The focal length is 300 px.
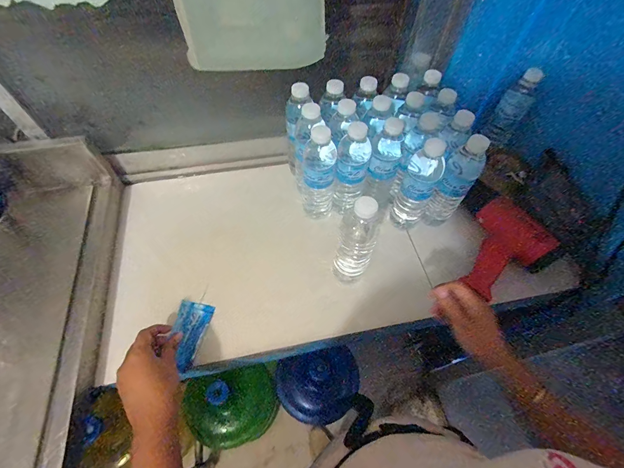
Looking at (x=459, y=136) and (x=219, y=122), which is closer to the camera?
(x=459, y=136)

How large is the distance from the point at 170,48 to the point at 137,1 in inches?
2.70

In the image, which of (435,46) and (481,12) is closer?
(481,12)

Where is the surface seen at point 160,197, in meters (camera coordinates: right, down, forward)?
(-0.346, -0.083, 0.680)

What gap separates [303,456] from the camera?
1118 millimetres

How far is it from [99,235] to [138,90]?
277 millimetres

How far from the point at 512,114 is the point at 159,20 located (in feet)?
2.271

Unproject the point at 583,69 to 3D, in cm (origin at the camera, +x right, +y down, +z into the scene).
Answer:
(39.3, -23.9, 43.1)

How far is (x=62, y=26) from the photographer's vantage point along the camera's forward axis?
0.439 metres

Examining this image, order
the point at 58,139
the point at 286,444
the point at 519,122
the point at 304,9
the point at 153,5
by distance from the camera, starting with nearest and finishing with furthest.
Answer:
the point at 153,5, the point at 304,9, the point at 58,139, the point at 519,122, the point at 286,444

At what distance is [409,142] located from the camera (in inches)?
23.07

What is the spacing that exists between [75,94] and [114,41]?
0.123 metres

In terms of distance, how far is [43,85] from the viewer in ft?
1.601

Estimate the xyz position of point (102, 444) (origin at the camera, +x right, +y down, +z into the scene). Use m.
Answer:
(-0.295, 0.296, 0.418)

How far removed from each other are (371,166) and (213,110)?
0.325 meters

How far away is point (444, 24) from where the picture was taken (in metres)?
0.556

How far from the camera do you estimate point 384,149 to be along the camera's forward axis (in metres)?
0.588

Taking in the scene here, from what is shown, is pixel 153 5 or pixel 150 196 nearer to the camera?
pixel 153 5

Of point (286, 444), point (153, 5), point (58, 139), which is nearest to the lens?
point (153, 5)

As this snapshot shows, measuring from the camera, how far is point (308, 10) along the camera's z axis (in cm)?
48.6

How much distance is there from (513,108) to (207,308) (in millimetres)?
737

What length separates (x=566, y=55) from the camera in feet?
1.538

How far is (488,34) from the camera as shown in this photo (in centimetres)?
52.9
